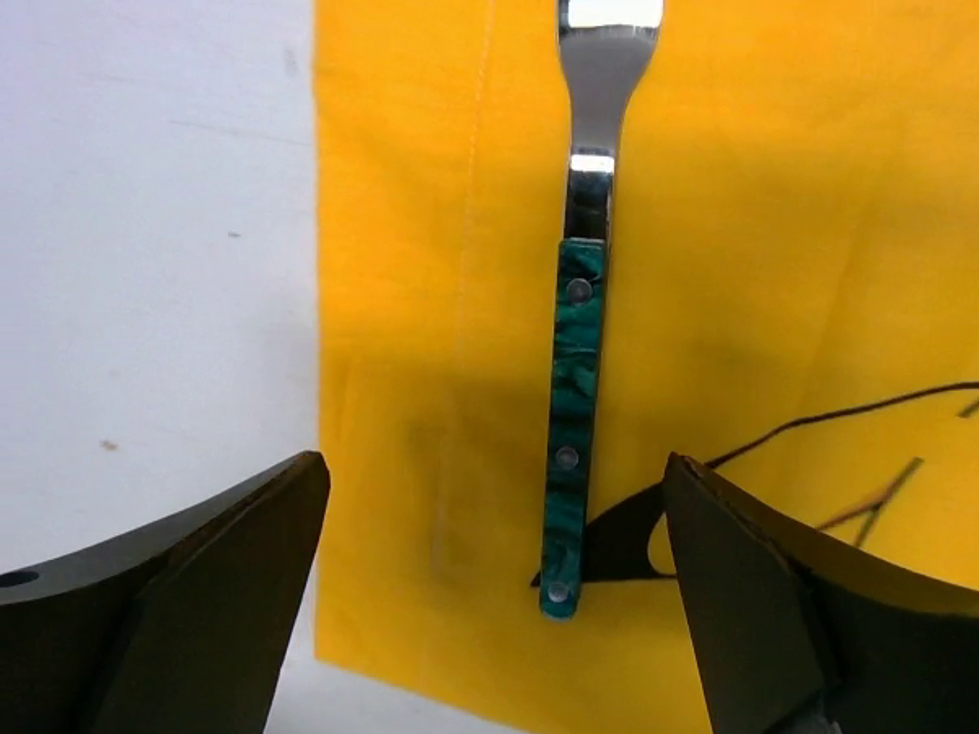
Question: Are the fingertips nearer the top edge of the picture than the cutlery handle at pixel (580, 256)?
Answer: No.

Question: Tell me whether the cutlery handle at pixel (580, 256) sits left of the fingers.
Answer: No.

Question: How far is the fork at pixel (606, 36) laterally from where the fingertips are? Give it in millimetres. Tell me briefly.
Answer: Best guess: 25 millimetres to the right.

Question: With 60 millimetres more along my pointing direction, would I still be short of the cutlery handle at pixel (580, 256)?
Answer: No.

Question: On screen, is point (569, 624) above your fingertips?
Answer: No.

